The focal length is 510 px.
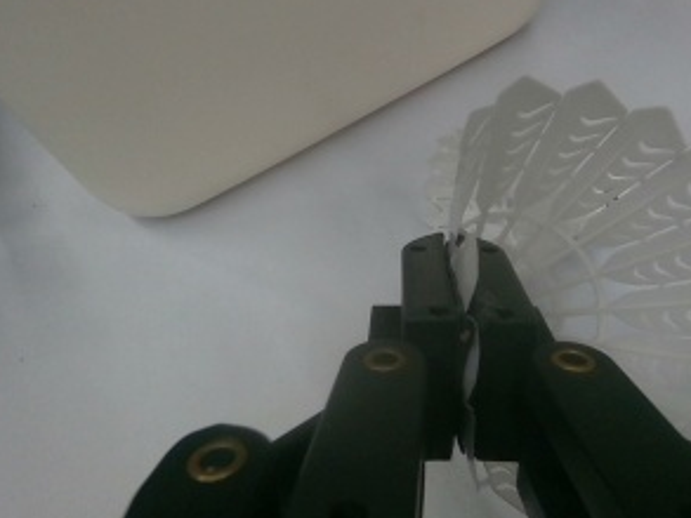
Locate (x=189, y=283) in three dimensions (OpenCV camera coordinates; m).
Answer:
(-0.062, 0.010, 0.215)

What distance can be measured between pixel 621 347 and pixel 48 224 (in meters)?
0.236

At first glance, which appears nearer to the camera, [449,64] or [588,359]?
[588,359]

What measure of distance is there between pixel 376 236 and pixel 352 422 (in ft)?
0.516

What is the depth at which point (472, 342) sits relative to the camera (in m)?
0.078

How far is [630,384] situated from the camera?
6.3 cm

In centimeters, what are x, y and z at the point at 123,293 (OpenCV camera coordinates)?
(-8.9, 1.4, 21.7)

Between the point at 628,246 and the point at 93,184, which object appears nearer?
the point at 628,246

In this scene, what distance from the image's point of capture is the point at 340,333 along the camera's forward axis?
0.198m

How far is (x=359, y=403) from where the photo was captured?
65 millimetres

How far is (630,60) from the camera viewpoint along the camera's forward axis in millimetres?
252

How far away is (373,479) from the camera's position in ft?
0.175

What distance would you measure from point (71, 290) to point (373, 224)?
0.413 feet

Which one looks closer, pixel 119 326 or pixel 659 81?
pixel 119 326

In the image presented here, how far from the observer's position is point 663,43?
0.255 metres

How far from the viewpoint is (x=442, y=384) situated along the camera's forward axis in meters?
0.080

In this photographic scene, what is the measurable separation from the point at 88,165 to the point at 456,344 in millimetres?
161

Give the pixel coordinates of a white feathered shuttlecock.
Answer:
[630, 241]
